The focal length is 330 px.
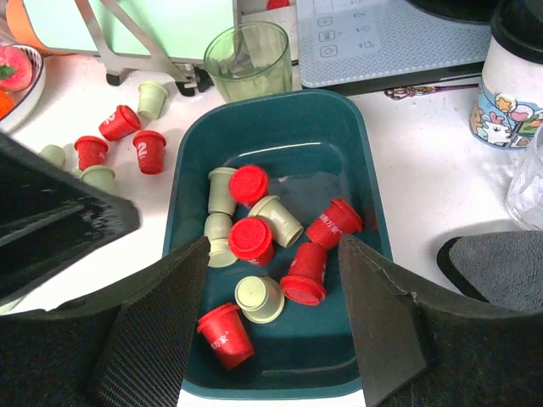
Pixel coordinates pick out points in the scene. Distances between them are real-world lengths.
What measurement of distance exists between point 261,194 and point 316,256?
0.073 meters

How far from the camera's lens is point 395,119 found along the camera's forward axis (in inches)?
13.68

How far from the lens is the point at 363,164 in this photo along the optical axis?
263 millimetres

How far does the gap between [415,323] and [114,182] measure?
1.281 feet

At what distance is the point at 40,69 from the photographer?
0.483m

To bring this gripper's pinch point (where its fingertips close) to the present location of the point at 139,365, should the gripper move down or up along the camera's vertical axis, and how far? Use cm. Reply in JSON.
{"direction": "down", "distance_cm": 2.0}

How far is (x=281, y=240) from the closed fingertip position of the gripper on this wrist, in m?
0.136

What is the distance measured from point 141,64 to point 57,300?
30.0cm

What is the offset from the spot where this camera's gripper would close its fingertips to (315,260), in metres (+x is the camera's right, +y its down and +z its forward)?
(0.038, 0.026, 0.115)

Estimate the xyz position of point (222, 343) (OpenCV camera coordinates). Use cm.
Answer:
(-3.8, 10.3, 24.7)

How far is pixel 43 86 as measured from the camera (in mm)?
487

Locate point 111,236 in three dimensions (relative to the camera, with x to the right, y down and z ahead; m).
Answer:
(-0.078, 0.015, 0.160)

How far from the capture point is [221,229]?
0.293 meters

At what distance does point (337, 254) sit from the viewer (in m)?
0.287

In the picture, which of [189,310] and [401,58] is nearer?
[189,310]

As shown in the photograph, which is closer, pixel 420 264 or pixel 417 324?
pixel 417 324

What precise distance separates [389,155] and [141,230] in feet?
0.865

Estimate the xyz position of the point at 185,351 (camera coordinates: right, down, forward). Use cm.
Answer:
(-3.1, 5.1, 11.5)

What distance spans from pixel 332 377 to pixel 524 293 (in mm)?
135

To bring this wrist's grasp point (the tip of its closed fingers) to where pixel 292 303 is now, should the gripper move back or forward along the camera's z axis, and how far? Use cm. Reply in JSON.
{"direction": "forward", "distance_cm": 12.9}

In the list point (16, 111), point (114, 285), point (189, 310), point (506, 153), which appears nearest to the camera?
point (114, 285)

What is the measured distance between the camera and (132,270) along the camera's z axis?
1.070 ft

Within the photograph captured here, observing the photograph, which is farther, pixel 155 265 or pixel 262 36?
pixel 262 36

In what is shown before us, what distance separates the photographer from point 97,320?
6.1 cm

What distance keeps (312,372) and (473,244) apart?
0.151 meters

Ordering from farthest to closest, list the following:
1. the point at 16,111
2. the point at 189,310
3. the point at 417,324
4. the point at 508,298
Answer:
the point at 16,111, the point at 508,298, the point at 189,310, the point at 417,324

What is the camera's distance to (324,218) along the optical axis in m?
0.281
